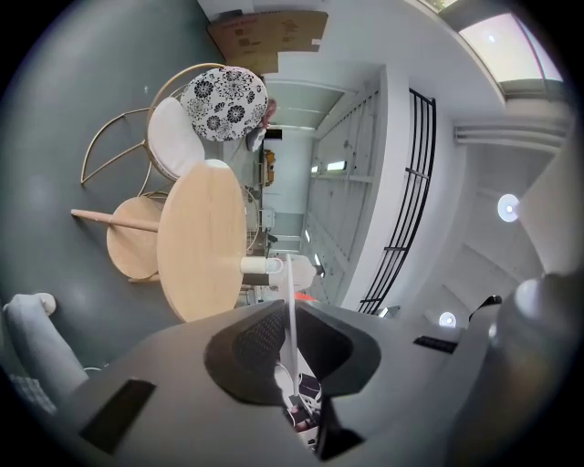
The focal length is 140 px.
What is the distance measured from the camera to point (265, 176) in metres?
5.322

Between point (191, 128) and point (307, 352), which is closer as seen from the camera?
point (307, 352)

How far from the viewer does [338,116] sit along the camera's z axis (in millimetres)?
3209

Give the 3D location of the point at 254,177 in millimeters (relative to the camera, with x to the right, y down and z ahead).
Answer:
(-1314, -2041, 4790)

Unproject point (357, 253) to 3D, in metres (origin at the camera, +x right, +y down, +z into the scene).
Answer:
(1.204, 0.365, 2.308)

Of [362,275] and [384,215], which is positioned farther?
[362,275]

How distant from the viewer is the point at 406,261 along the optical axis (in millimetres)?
2487

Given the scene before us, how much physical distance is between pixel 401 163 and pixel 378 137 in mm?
798

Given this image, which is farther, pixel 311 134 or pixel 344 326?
pixel 311 134

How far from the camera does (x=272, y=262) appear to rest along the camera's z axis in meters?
0.678

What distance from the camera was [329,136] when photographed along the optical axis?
4.146m

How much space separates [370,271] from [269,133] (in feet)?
19.066

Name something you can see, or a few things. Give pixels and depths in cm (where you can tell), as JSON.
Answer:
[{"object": "plate", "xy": [293, 293]}, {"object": "table", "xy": [203, 240], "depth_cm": 32.7}]

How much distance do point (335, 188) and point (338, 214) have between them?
2.821 ft

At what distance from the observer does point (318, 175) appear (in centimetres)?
497.5

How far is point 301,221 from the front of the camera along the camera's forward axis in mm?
6477

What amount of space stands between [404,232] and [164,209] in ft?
10.513

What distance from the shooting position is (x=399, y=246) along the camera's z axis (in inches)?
92.90
